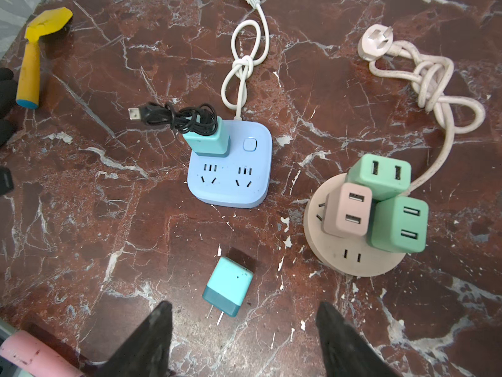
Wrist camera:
A horizontal scan of the image sees the blue power strip at (227,181) before the teal plug at (398,234). At which edge, right or left, does the scan finish? -> Right
Does the blue power strip at (227,181) fall short of being as close to the camera as the teal plug at (398,234)? -> Yes
Suppose the image were accidentally flipped horizontally. Would the teal plug at (398,234) then show up to the right or left of the blue power strip at (227,181)? -> Left
Would the teal plug at (398,234) lead if the teal plug at (398,234) and the blue power strip at (227,181) got reeled in toward the camera together? -> Yes
